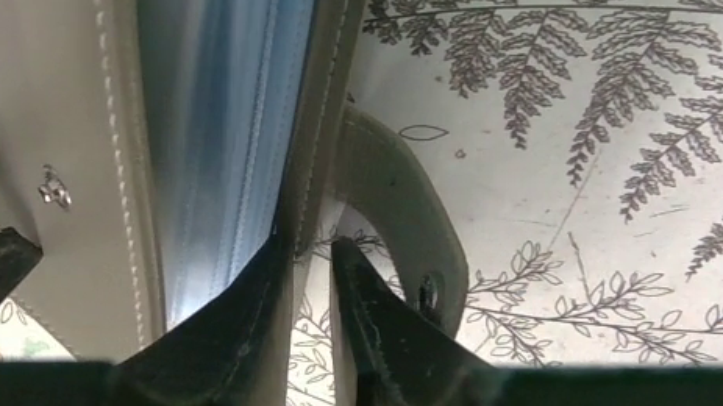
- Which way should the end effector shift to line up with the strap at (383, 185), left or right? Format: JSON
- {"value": "right"}
